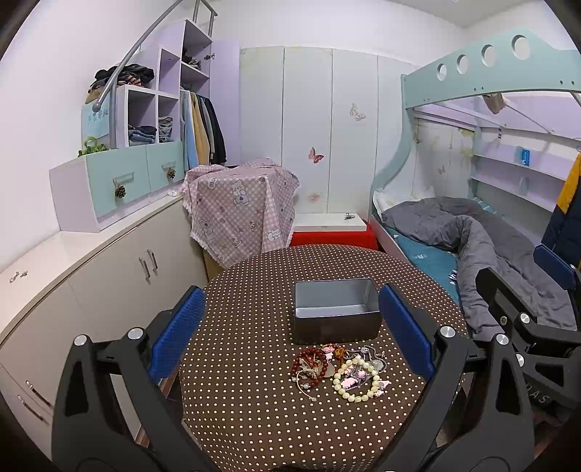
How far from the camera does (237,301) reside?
1.408ft

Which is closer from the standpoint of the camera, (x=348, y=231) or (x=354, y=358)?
(x=354, y=358)

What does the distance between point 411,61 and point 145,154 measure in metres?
2.10

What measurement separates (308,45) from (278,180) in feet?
3.89

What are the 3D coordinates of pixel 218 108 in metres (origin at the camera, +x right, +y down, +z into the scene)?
(-0.568, -0.906, 1.514)

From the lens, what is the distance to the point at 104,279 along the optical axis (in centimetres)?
51.7

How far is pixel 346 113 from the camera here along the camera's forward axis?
1.59 m

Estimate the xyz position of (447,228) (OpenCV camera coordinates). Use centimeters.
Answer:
(91.2, 1.8, 108.2)

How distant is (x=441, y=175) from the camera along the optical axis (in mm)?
1701

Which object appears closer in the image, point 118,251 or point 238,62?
point 118,251

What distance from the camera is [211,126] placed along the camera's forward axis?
1383 mm

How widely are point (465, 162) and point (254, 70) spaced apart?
2085mm

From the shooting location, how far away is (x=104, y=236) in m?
0.57

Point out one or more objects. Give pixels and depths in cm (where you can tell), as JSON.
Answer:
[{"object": "cream bead bracelet", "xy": [354, 379]}, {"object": "pink checked cloth", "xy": [235, 211], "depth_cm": 115.1}, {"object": "dark red bead bracelet", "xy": [312, 364]}, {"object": "red stool", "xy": [332, 238], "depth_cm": 159.3}, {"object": "grey duvet", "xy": [472, 236], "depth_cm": 82.6}, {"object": "round brown polka-dot table", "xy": [254, 418]}]

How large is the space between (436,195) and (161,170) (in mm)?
2154

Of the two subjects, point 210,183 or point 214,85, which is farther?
point 214,85

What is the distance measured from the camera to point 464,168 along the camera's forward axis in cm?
164.7

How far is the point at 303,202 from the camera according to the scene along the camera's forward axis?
1.87m
